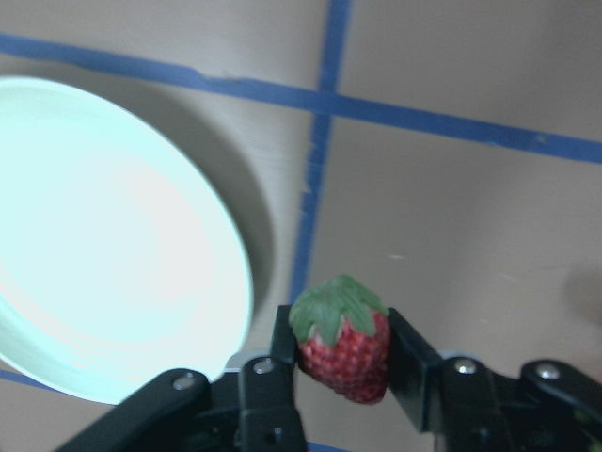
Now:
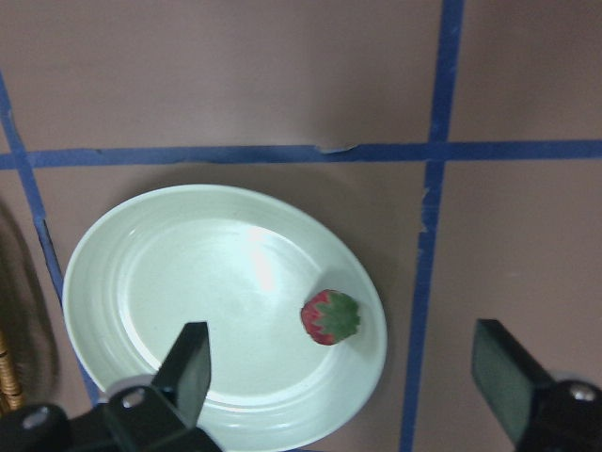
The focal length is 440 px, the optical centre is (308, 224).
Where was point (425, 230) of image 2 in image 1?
[309, 190]
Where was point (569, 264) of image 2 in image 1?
[455, 255]
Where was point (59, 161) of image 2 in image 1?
out of view
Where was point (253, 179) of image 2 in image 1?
[126, 97]
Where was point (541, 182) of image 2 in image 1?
[435, 158]
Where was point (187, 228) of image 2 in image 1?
[48, 140]
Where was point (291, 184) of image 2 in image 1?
[166, 110]
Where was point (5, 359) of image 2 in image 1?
out of view
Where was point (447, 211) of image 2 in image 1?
[332, 173]
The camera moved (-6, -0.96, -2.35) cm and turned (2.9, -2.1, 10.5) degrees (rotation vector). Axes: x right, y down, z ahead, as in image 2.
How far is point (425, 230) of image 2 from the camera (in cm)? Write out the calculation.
Match in image 1: (309, 190)
Lens distortion: small
With the camera's turn undone = (309, 190) rotated by (-2.9, 2.1, -10.5) degrees = (321, 211)
Shift in x = 321 - 425 = -104 px
Pixels from centre = 321 - 308 = 13 px
Depth = (focal length * move right - pixels from centre * move ahead) / shift = (440 * (-6) - 13 * (-2.35)) / (-104) = (-2640 - (-30.55)) / (-104) = -2609.45 / (-104) = 25.1 cm
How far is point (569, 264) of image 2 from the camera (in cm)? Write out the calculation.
Match in image 1: (455, 255)
Lens distortion: small
With the camera's turn undone = (455, 255) rotated by (-2.9, 2.1, -10.5) degrees = (479, 249)
Shift in x = 479 - 569 = -90 px
Pixels from centre = 479 - 308 = 171 px
Depth = (focal length * move right - pixels from centre * move ahead) / shift = (440 * (-6) - 171 * (-2.35)) / (-90) = (-2640 - (-401.85)) / (-90) = -2238.15 / (-90) = 24.9 cm
